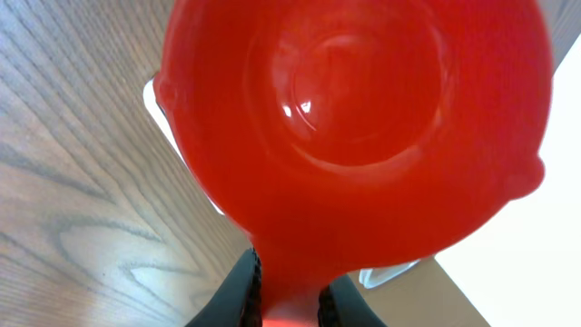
Does the gap between the lens and the spot at (x=133, y=206) exceed 51 cm? True or false?
false
Judging by depth only, is the spot at (x=43, y=170) nearer to the viewer than the spot at (x=346, y=133)? True or false?
false
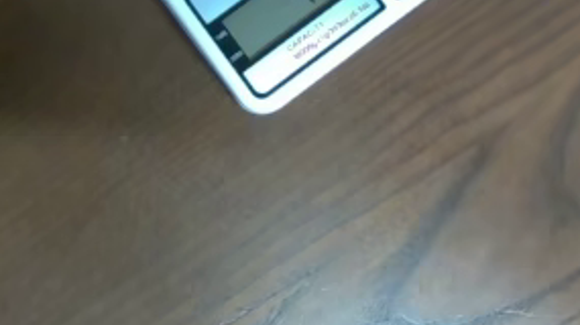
Does the gap between the lens and the spot at (x=218, y=232) exceed 61 cm? True or false?
false
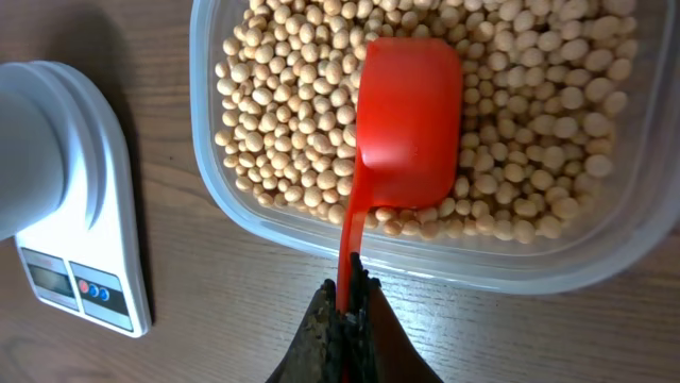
Does the gap between the lens and the spot at (x=211, y=325) exceed 57 cm? True or false?
false
